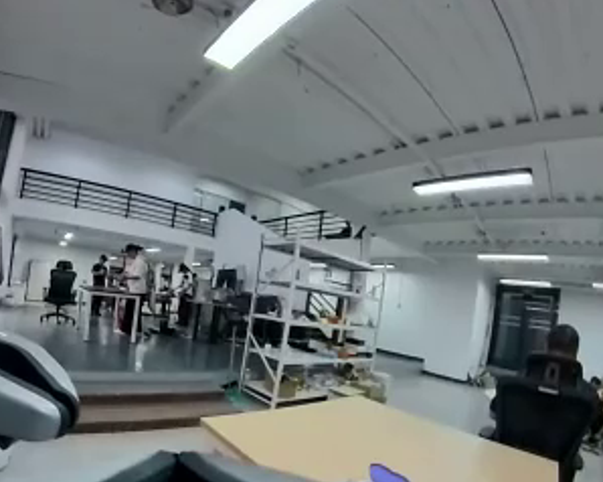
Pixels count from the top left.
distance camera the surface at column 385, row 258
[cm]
739.7cm
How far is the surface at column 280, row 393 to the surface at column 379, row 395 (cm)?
155.0cm
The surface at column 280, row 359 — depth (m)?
3.188m
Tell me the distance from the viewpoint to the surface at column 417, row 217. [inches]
211.6in
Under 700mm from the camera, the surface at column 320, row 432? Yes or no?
no
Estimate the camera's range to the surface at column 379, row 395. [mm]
4068mm
